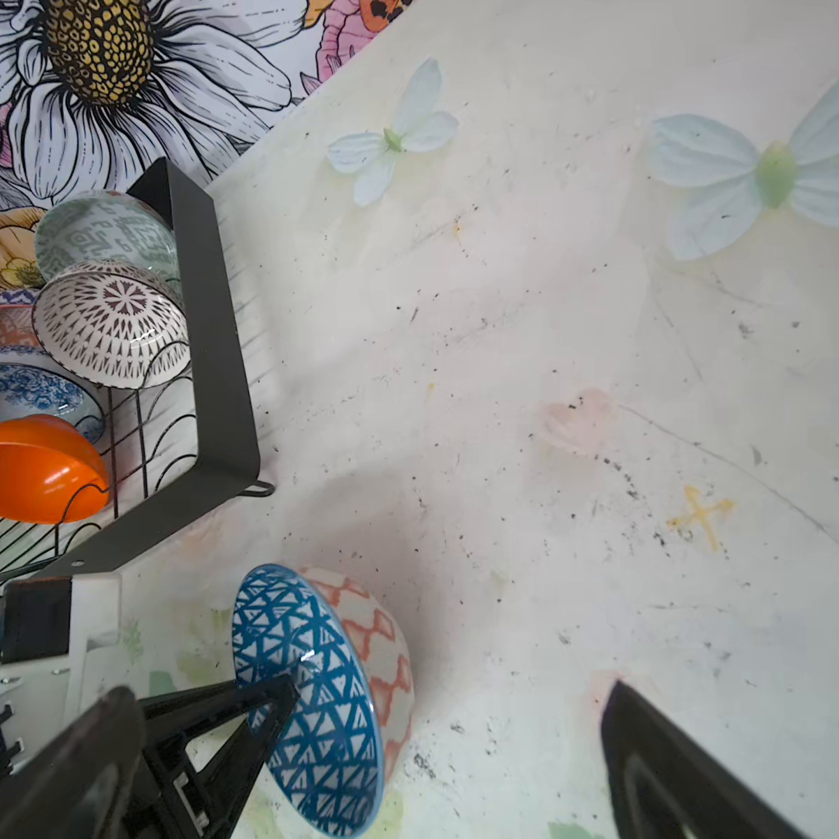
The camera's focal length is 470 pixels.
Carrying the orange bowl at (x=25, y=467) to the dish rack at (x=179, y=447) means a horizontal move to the right in the frame.
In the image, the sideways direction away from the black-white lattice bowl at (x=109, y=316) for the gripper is right.
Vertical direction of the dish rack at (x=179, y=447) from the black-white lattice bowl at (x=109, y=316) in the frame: down
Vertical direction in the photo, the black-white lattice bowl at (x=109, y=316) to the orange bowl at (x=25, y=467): down.
